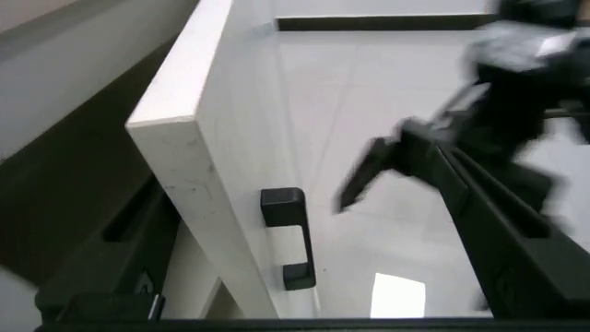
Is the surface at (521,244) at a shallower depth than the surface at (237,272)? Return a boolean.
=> True
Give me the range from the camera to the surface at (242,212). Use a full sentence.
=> The surface at (242,212) is at a depth of 9.6 cm.
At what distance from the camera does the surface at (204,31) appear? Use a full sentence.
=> From the viewpoint of this photo, the surface at (204,31) is 10.6 cm away.
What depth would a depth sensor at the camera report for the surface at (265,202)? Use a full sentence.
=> In this image, the depth of the surface at (265,202) is roughly 12.6 cm.
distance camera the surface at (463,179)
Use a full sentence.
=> By my estimate, the surface at (463,179) is 10.1 cm from the camera.
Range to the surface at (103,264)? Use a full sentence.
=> The estimated depth of the surface at (103,264) from the camera is 7.4 cm.
